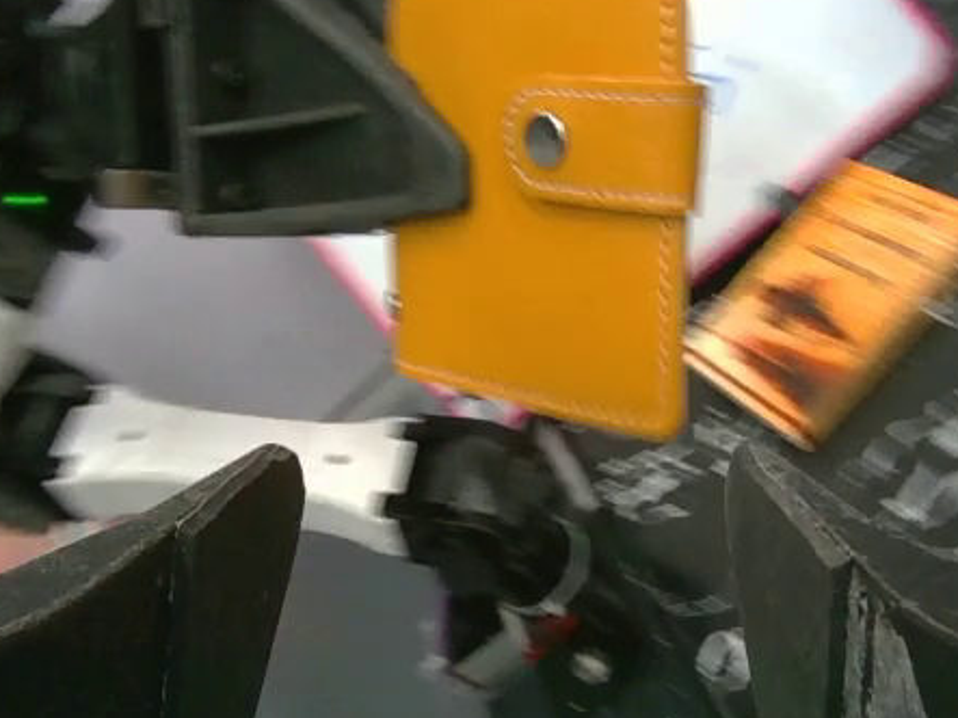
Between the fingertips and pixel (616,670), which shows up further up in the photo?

The fingertips

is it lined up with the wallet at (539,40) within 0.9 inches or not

No

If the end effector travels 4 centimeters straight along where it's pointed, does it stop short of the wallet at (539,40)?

Yes

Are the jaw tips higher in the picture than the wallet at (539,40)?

No

